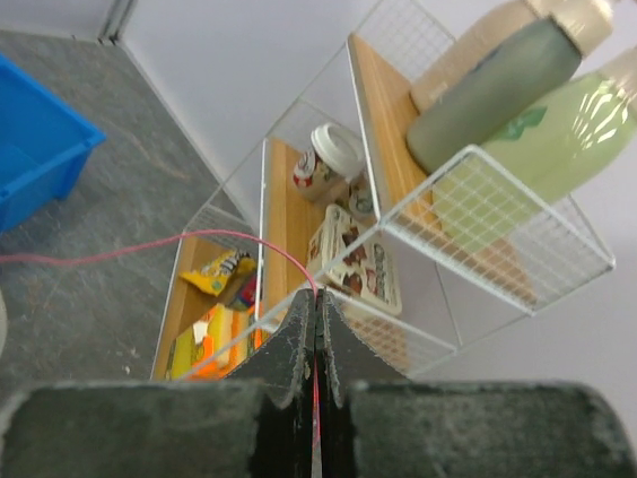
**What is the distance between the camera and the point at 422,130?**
It's about 381 mm away.

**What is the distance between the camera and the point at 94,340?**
It's about 537 mm away.

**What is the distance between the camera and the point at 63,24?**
It's about 879 mm away.

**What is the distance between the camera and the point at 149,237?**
It's about 680 mm away.

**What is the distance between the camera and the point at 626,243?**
It's about 575 mm away.

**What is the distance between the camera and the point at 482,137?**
It's about 351 mm away.

